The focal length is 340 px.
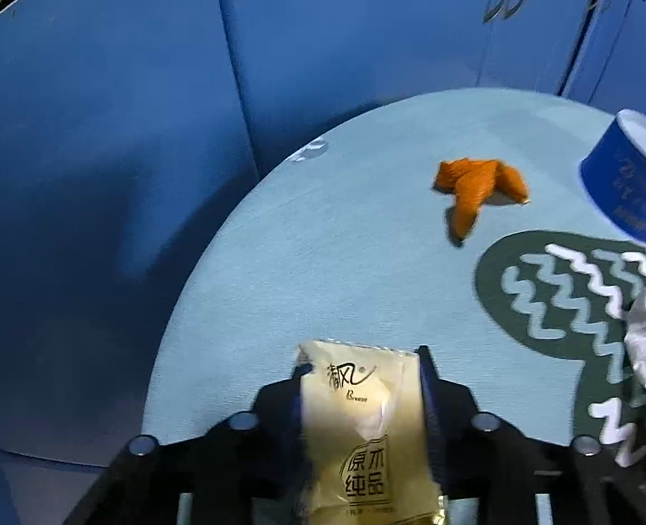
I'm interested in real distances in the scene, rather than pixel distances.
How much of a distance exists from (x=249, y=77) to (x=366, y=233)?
0.14m

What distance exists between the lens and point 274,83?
0.716 ft

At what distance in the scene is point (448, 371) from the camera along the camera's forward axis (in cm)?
12.4

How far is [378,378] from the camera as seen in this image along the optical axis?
0.10 metres

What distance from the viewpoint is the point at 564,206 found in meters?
0.16

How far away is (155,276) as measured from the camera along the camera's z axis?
0.812ft

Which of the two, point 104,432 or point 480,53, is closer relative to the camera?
point 104,432

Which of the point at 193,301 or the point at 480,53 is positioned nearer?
the point at 193,301

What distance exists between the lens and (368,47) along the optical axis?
25.1cm

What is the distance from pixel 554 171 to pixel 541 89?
2.469 ft

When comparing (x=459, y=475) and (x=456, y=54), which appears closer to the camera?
(x=459, y=475)

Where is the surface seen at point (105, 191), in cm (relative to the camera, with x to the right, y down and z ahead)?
(-13.3, -4.3, 17.6)

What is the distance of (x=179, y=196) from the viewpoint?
223 mm

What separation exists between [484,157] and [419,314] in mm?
118

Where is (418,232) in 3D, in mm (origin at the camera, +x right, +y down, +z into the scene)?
(46, -15, 163)

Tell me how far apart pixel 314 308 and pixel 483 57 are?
0.45 m

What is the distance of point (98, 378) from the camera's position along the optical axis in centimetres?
24.9
